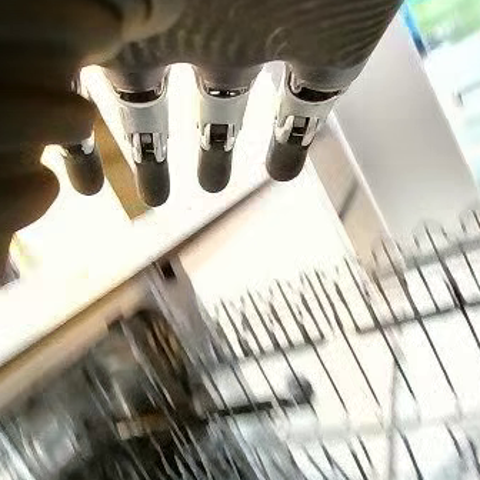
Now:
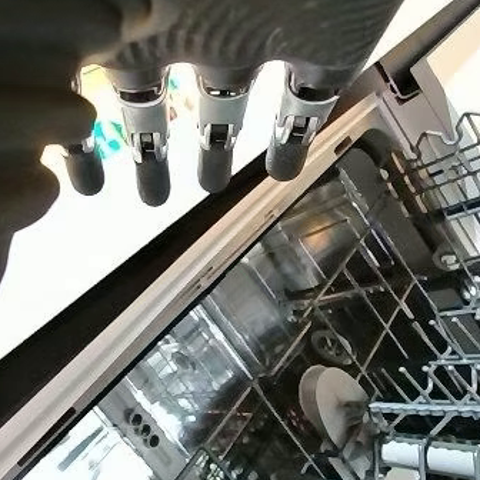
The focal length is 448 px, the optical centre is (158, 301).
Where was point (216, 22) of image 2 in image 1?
on the gripper
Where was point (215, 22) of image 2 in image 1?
on the gripper
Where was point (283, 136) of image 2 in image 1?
on the gripper
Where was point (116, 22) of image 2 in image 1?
on the gripper
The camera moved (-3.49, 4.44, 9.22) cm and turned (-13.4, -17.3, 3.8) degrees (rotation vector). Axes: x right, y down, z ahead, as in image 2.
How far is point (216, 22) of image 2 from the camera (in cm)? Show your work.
Match in image 1: it moves with the camera, so can't triangulate
Estimated depth ≈ 7.0 cm
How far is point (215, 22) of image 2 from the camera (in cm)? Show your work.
Match in image 1: it moves with the camera, so can't triangulate
Estimated depth ≈ 7.0 cm
